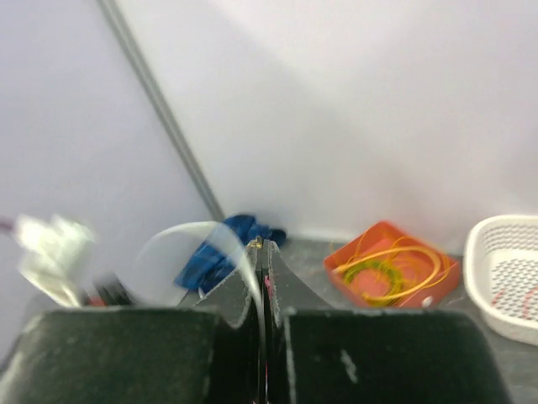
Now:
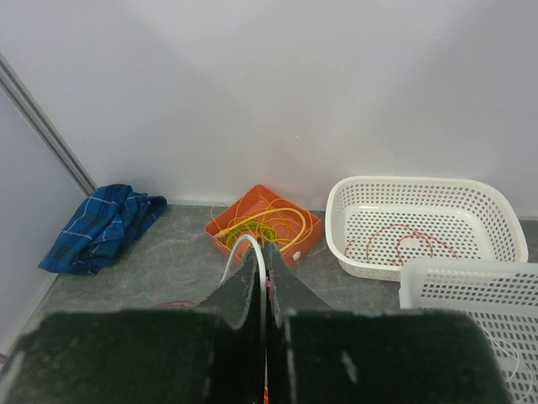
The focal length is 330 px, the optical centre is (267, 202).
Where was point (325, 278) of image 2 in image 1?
hidden
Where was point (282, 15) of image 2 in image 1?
[417, 40]
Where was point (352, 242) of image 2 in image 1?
[502, 295]
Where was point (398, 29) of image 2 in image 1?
out of view
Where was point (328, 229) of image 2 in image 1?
[468, 275]
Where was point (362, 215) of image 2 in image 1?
[515, 263]
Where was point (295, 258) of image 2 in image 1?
[425, 304]
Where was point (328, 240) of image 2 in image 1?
[469, 288]
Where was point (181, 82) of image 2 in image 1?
[309, 116]
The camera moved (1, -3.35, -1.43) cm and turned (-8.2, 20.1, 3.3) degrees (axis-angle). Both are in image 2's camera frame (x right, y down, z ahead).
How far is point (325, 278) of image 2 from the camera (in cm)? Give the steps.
In image 1: hidden, so can't triangulate
Estimated depth ≈ 68.9 cm
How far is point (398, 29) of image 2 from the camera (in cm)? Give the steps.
In image 1: out of view, so can't triangulate
Estimated depth ≈ 51.5 cm
